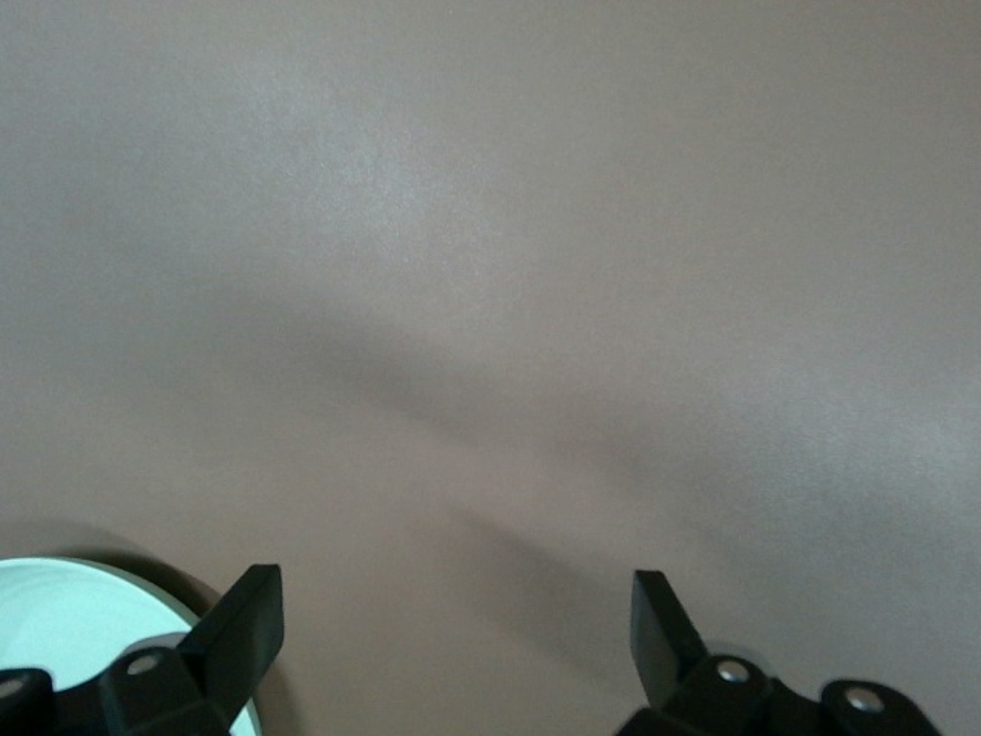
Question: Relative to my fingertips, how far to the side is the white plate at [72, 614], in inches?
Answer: left: 7.9 inches

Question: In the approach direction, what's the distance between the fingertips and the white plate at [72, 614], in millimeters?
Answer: 122 millimeters

